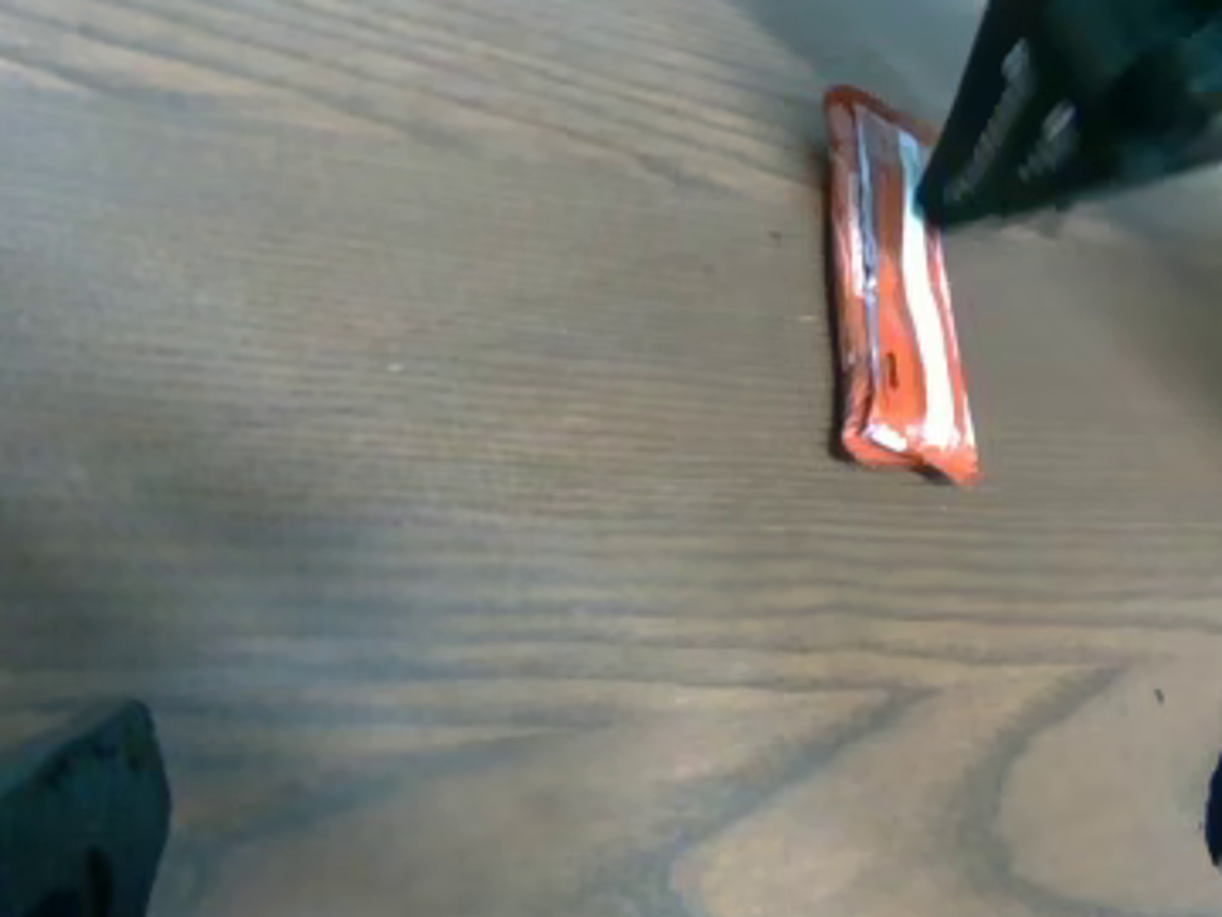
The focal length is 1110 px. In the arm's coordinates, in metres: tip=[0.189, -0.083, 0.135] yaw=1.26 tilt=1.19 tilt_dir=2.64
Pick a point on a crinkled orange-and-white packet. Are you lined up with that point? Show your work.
Crinkled orange-and-white packet: pixel (904, 399)
Where the gripper would land if it went straight down: below the image
Offset right in the image ≈ 0.142 m
Offset up in the image ≈ 0.182 m
Image right, in the arm's axes = (cos(yaw), sin(yaw)) = (cos(1.26), sin(1.26)) = (0.306, 0.952)
Image up, in the arm's axes = (-sin(yaw), cos(yaw)) = (-0.952, 0.306)
Move = offset right × image right + offset up × image up = 0.142 × (0.306, 0.952) + 0.182 × (-0.952, 0.306) = (-0.130, 0.191) m
Goal = tip + move = (0.189, -0.083) + (-0.130, 0.191) = (0.059, 0.108) m
Distance to move = √((-0.130)² + 0.191²) = 0.231 m
Lined up (within 0.02 m)? 0.231 ≥ 0.02, so no
